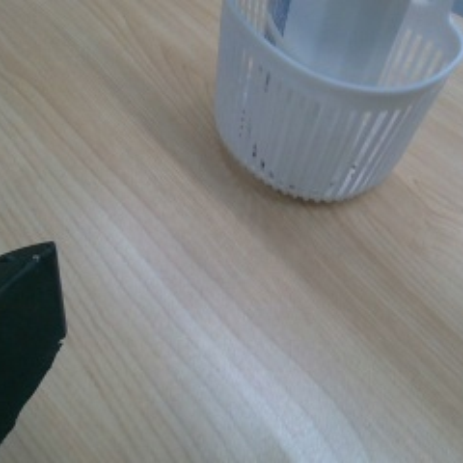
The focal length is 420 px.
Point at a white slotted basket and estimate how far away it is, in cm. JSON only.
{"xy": [315, 130], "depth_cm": 20.3}
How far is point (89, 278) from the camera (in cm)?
21.9
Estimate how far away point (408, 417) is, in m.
0.189
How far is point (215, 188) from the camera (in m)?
0.260
